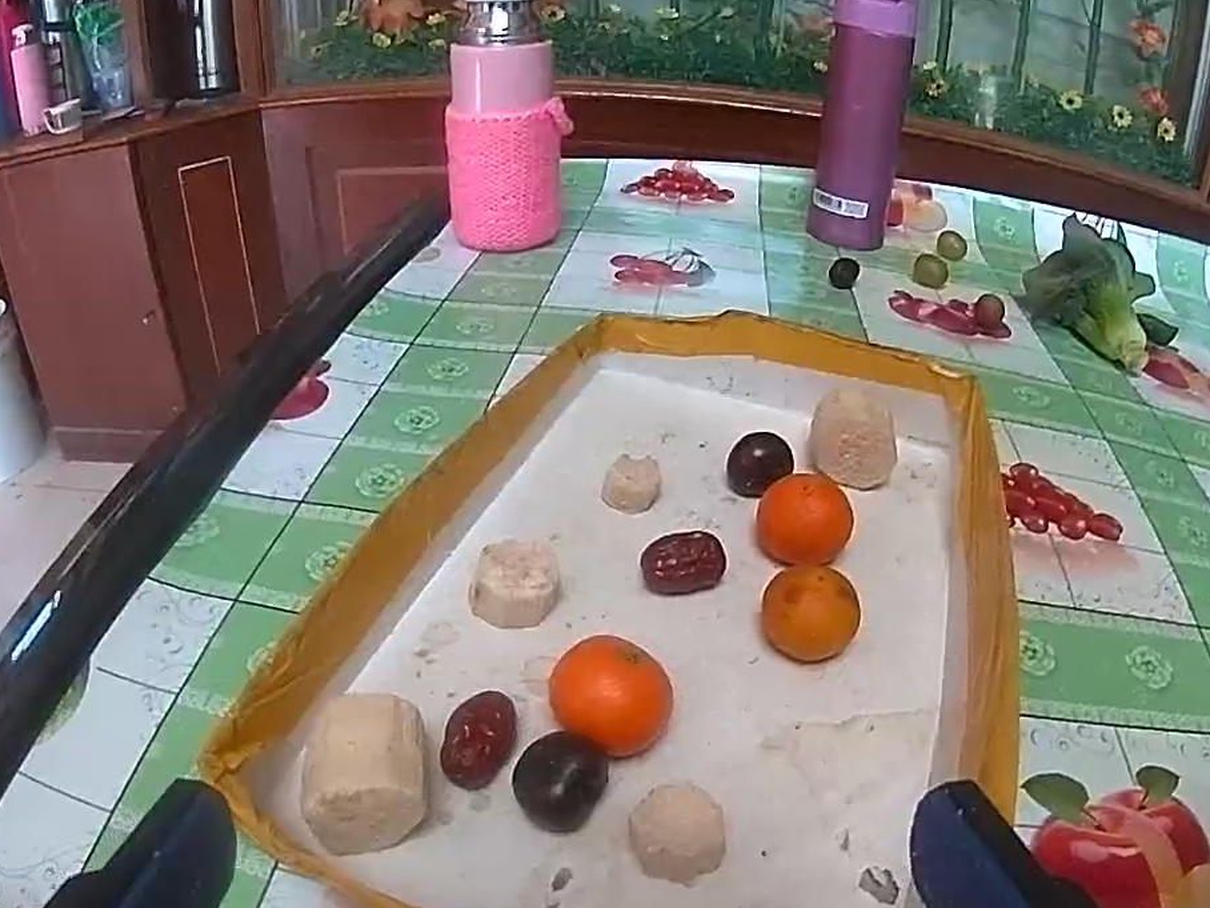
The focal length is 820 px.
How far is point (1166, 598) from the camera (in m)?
0.29
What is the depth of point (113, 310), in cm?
137.5
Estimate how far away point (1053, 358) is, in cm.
45.3
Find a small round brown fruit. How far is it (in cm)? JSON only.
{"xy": [564, 771], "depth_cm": 20.8}
